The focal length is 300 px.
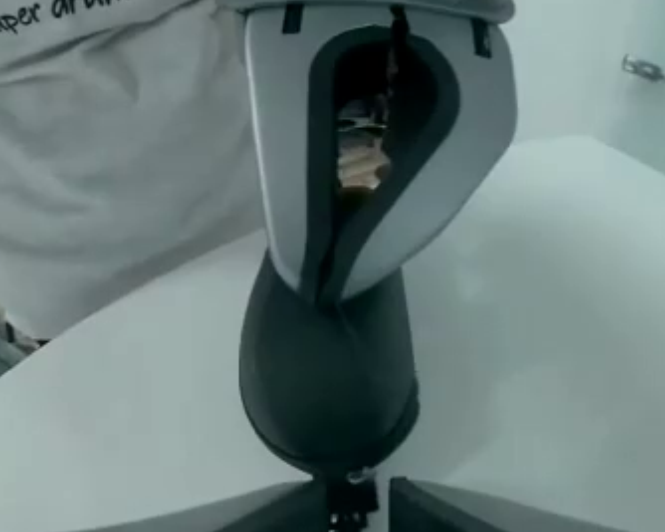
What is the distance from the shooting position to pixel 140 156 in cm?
22.1

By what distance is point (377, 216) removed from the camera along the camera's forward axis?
9.2 centimetres

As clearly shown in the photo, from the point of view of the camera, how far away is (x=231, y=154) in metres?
0.262

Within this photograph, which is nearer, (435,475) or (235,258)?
(435,475)

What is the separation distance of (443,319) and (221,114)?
23.5cm

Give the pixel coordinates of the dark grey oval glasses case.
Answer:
(327,367)

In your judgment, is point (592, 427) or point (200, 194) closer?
point (592, 427)

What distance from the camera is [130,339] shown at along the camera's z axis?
0.183 m

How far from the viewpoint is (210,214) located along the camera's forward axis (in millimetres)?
274

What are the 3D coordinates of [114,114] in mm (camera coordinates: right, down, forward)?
(-162, -120, 199)

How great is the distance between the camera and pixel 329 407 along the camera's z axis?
8.9 cm

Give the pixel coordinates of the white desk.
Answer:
(650,347)

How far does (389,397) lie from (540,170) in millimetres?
335

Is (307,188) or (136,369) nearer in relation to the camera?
(307,188)

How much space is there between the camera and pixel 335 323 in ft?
0.325

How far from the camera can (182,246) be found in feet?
0.889

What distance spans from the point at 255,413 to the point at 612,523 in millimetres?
163

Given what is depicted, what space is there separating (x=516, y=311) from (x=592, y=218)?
0.167 metres

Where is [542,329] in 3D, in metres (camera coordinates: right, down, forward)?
(0.124, 0.033, 0.150)
